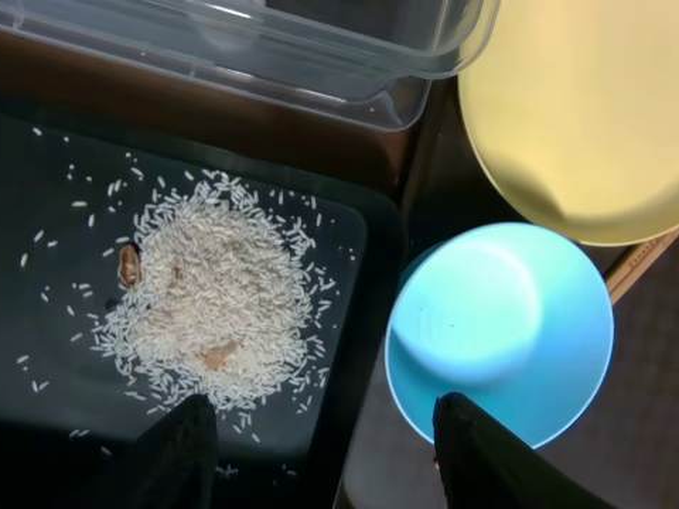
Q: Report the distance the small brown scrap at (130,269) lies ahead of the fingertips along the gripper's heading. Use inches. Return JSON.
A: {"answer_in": 5.6}
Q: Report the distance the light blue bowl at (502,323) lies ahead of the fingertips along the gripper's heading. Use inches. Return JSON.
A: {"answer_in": 6.1}
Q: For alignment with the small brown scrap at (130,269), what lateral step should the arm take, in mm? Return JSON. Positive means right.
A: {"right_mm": -99}
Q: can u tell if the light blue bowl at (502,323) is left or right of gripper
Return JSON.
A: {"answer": "right"}
